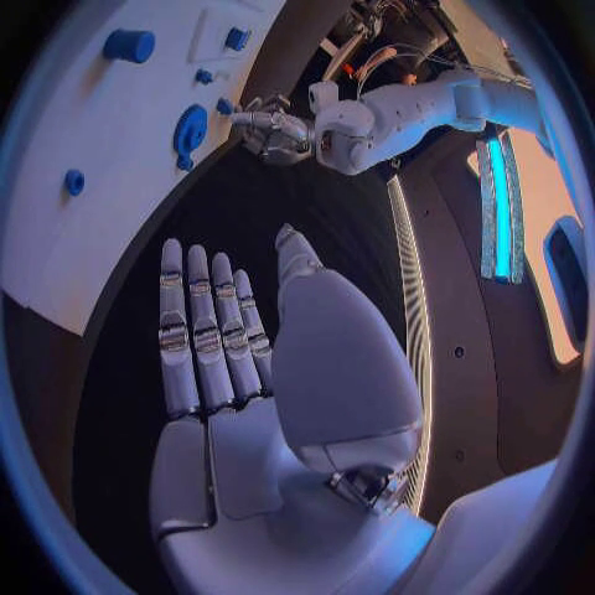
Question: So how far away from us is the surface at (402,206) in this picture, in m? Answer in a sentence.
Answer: That's 1.708 m.

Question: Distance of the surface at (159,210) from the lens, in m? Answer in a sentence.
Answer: It's 0.201 m away.

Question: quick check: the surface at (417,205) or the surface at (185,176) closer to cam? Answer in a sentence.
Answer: That would be the surface at (185,176).

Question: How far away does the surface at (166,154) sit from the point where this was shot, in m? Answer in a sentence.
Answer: Its depth is about 0.148 m.

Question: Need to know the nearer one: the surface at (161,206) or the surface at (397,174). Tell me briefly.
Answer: The surface at (161,206), I think.

